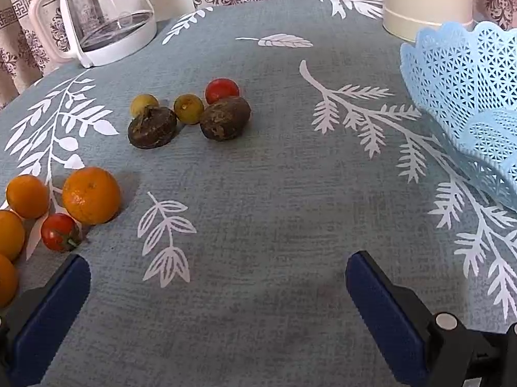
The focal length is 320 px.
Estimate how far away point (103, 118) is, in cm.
32.0
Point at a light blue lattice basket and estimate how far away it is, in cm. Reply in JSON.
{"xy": [478, 75], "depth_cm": 19.3}
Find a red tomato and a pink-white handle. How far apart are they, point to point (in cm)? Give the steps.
Red tomato: pixel (221, 89), depth ≈ 26.5 cm
Pink-white handle: pixel (44, 33), depth ≈ 41.4 cm
Offset in the image plane ≈ 31.0 cm
Depth offset = 41.4 - 26.5 = 14.9 cm
Straight-line distance = √(offset in the image plane² + depth offset²) = √(31.0² + 14.9²) = 34.4 cm
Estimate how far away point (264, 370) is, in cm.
11.4
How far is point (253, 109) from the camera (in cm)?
26.4
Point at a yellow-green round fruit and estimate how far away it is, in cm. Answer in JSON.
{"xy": [187, 105], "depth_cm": 26.3}
